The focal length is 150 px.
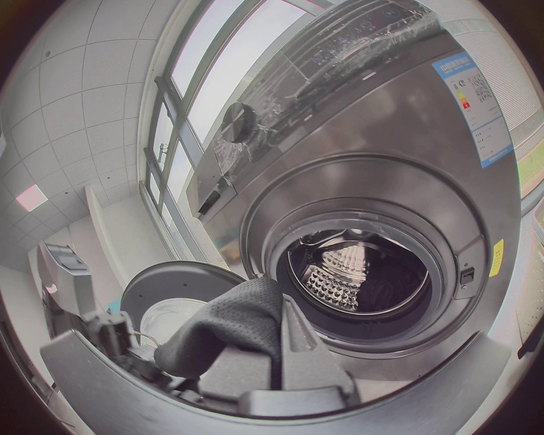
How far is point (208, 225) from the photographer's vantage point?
363 millimetres

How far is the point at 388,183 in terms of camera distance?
0.418 feet

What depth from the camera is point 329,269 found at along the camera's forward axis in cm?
56.2

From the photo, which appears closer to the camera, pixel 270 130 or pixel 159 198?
pixel 270 130

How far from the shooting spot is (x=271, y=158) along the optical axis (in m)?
0.18

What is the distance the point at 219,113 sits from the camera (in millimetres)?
1045

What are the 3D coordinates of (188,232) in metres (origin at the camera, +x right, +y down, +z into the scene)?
(-1.456, 0.267, 2.335)

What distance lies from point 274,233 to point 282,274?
12.8 cm

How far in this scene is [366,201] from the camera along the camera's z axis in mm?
150

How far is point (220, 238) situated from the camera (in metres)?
0.35

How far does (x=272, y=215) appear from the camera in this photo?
9.38 inches

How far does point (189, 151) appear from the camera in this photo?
1.23 metres

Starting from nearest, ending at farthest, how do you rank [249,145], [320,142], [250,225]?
[320,142], [249,145], [250,225]

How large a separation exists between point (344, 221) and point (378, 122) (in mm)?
115

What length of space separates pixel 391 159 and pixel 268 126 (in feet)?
0.46

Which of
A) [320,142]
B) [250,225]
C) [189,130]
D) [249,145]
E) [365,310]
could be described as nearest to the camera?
[320,142]

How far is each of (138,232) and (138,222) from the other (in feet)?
0.84

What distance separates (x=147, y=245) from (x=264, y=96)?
3.96 meters

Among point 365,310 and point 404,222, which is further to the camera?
point 365,310

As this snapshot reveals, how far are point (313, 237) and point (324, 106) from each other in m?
0.49

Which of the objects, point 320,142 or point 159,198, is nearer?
point 320,142

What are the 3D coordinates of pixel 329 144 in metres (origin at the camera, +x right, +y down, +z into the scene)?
(0.061, -0.077, 0.141)

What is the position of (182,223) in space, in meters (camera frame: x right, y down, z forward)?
(-1.552, 0.120, 2.317)
